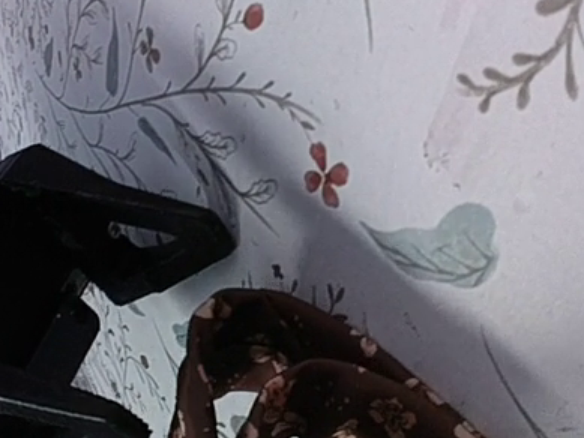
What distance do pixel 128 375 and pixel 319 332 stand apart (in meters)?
0.20

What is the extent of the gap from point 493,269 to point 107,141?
172mm

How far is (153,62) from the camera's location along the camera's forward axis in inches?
5.93

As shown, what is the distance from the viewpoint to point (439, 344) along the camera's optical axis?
8.6 cm

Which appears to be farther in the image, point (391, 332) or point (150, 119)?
point (150, 119)

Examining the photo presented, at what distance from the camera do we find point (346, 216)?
0.324ft

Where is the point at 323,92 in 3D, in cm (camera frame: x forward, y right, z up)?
(9.5, 0.6, 2.4)

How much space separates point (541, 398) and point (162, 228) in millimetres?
100

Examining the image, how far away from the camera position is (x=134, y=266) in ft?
0.54

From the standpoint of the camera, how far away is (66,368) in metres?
0.16

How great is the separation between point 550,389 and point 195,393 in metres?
0.06

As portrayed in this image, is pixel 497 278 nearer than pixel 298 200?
Yes

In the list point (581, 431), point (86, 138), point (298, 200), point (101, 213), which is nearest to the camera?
point (581, 431)

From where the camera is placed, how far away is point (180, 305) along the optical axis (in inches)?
7.00

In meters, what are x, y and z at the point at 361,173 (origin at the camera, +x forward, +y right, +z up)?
(0.093, 0.013, 0.008)

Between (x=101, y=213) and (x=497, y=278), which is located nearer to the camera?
(x=497, y=278)

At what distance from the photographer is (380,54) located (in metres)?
0.08

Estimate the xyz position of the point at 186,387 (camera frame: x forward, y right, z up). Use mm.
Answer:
(90, -19, -31)

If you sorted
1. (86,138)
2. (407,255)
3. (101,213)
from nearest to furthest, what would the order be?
1. (407,255)
2. (101,213)
3. (86,138)

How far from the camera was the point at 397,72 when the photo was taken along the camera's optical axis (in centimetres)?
8.0

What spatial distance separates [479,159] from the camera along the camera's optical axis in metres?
0.07

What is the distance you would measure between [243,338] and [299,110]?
0.165 ft

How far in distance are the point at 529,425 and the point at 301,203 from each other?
6.3 cm
